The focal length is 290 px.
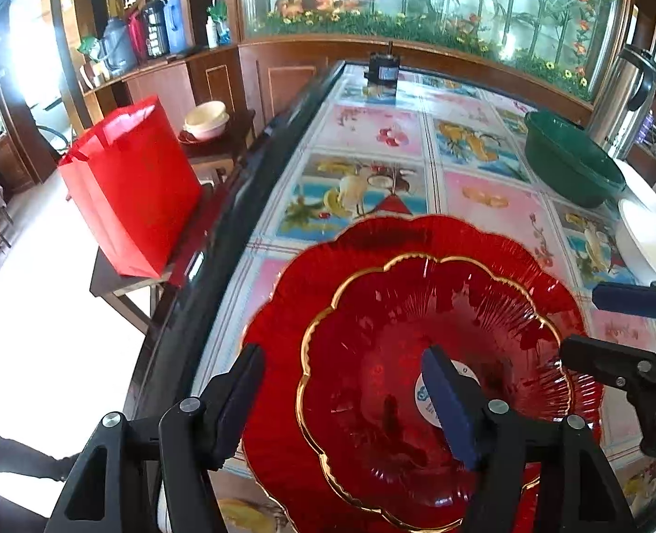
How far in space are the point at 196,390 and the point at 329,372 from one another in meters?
0.084

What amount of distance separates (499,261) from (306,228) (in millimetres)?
148

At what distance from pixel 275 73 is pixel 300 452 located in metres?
1.421

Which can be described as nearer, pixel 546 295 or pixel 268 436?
pixel 268 436

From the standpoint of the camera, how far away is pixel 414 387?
5.90 inches

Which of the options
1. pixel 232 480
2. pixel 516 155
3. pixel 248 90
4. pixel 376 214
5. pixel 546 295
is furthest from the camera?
pixel 248 90

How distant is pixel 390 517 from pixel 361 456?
3.7cm

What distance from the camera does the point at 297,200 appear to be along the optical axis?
250 mm

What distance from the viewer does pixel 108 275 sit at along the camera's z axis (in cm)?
54.5

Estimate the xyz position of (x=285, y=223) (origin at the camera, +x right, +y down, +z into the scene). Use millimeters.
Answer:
(-35, -35, 233)

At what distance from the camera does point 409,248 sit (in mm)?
174

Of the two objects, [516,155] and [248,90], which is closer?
[516,155]

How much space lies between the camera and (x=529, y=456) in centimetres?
5.3

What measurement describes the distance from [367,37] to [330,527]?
1.389 metres

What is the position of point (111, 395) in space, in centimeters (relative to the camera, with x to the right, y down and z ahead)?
(-82.0, 46.3, 77.1)

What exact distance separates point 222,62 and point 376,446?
1456mm

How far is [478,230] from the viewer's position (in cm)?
17.1

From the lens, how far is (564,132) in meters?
0.303

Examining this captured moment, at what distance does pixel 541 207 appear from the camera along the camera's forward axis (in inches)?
10.02

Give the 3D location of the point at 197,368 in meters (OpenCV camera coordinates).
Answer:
(-0.083, 0.063, 0.161)

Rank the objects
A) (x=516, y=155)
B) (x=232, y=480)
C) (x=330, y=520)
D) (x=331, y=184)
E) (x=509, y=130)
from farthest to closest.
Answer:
1. (x=509, y=130)
2. (x=516, y=155)
3. (x=331, y=184)
4. (x=232, y=480)
5. (x=330, y=520)

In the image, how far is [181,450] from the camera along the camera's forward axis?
0.053 m

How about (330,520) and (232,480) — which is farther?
(232,480)
